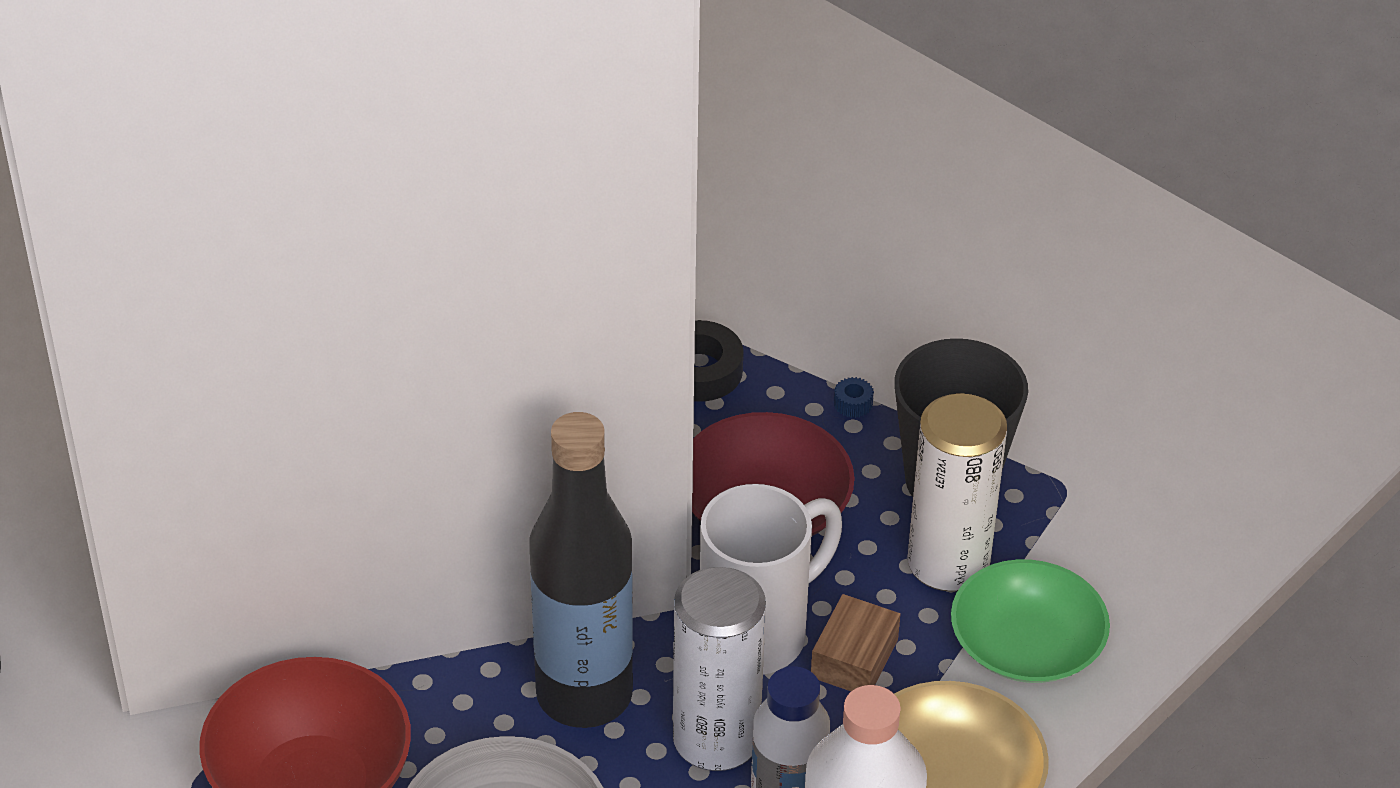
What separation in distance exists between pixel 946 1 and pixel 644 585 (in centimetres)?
205.0

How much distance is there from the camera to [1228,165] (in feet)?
11.508

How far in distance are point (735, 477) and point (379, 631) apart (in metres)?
0.274

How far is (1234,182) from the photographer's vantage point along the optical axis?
3486mm

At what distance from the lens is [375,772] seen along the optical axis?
5.669 feet

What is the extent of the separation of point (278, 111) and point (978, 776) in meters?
0.598

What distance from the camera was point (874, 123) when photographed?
7.125 feet

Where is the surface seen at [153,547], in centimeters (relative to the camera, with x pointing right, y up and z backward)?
(-31.6, -8.9, -167.0)

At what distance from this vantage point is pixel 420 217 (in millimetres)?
1545

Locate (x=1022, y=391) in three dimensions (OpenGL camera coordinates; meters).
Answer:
(0.207, 0.002, -1.850)

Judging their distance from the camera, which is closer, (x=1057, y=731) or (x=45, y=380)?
(x=1057, y=731)

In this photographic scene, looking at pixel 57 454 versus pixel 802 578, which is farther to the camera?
pixel 57 454

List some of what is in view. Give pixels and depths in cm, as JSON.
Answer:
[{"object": "can", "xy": [956, 489], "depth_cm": 177.3}, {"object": "bottle", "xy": [581, 584], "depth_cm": 167.0}]

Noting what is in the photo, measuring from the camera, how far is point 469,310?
5.258 ft

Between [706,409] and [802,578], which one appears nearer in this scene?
[802,578]

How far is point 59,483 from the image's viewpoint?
6.246 ft

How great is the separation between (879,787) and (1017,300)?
1.889 feet

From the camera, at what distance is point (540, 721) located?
1768 mm
